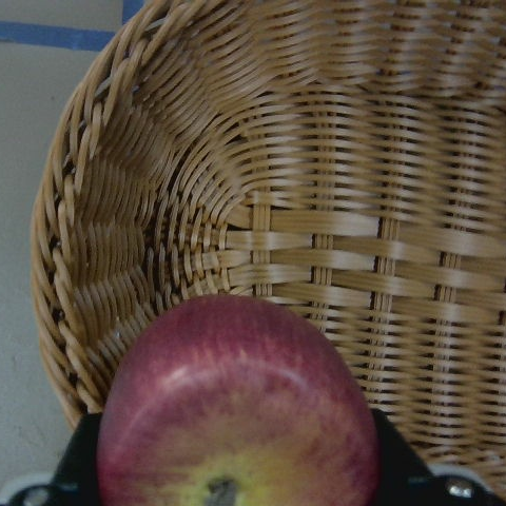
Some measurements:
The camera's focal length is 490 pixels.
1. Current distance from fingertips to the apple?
~5.1 centimetres
